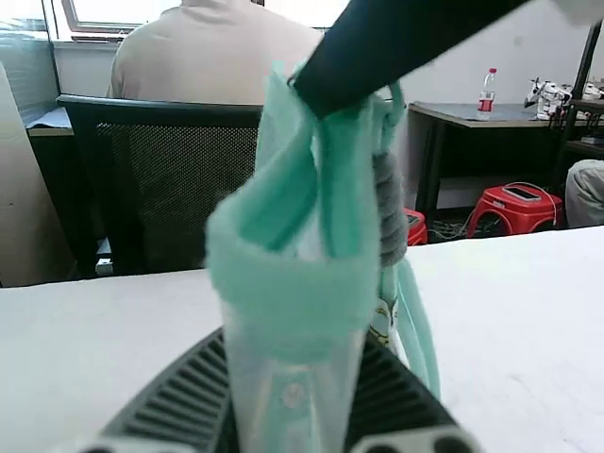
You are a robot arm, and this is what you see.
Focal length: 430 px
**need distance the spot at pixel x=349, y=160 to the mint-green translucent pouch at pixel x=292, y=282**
1.6 inches

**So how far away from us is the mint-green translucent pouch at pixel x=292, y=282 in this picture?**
4.2 inches

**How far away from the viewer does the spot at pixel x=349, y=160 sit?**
4.8 inches

